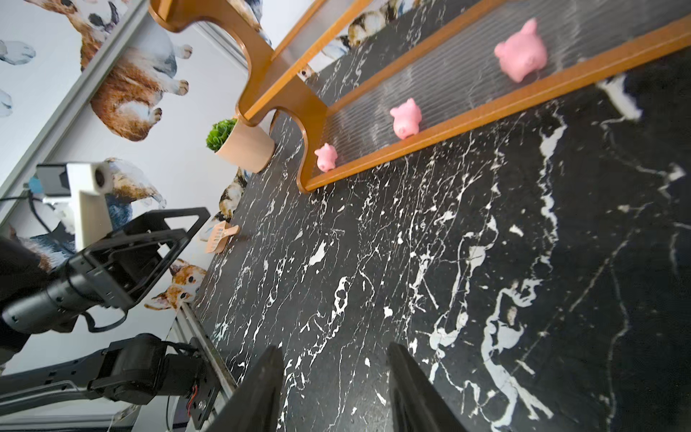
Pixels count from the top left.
[request] What's the left-right separation from the fingertips to the pink pig toy seen at (522, 53), in metres? Answer in JSON. Use signs: + is right.
[reply] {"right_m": 0.16}
[request] Please estimate how far the pink pig toy seen at (522, 53) lies ahead of the gripper tips along its pointing axis. Answer in metres. Answer in JSON.
[reply] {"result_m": 0.19}
[request] which way in the cam pic up or down so the jaws face the pink pig toy seen at (522, 53)
Answer in JSON.
[reply] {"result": "up"}
